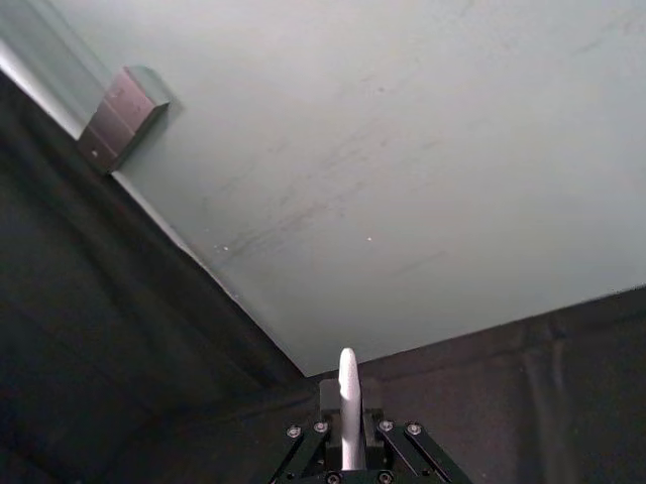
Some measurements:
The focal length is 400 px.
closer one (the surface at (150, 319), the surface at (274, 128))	The surface at (274, 128)
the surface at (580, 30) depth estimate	50 cm
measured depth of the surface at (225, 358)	98 cm
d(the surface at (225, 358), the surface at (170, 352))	13 cm
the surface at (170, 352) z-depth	93 cm
